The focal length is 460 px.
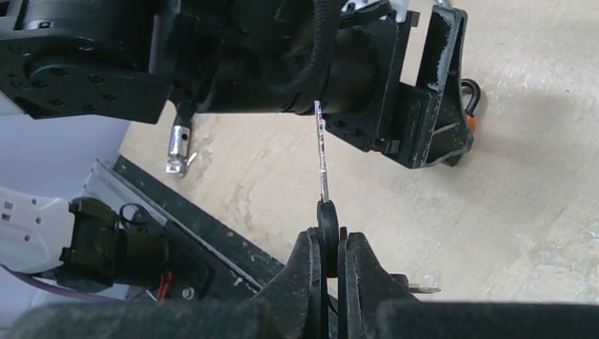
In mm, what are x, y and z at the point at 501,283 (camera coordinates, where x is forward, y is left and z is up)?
(318, -145, -82)

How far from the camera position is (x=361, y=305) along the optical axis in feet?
0.266

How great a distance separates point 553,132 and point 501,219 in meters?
0.075

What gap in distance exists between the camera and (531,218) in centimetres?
31.5

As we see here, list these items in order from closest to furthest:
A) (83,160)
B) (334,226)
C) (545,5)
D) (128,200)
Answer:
(334,226) < (545,5) < (128,200) < (83,160)

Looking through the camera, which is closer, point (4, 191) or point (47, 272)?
point (4, 191)

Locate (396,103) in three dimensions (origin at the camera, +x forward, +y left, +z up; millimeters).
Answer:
(286, -62, 42)

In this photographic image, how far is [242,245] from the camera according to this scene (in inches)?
20.11

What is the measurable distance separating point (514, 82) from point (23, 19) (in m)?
0.324

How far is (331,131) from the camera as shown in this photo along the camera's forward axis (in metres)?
0.328

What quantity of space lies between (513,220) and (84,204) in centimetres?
42.3

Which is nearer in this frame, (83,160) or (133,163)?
(133,163)

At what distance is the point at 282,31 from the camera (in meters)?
0.195

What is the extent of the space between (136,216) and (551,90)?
0.533 metres

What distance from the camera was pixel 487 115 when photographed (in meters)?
0.357

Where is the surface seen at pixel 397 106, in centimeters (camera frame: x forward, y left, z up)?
(28.5, -6.3, 4.0)

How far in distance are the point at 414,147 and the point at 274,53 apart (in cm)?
12.1

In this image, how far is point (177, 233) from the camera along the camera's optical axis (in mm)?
591

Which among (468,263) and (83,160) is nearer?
(468,263)

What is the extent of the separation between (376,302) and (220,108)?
6.79 inches

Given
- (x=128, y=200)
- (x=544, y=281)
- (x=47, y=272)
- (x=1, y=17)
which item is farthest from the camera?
(x=128, y=200)

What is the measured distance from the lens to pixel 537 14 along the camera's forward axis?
35.0 cm

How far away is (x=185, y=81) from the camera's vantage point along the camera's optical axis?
0.225m
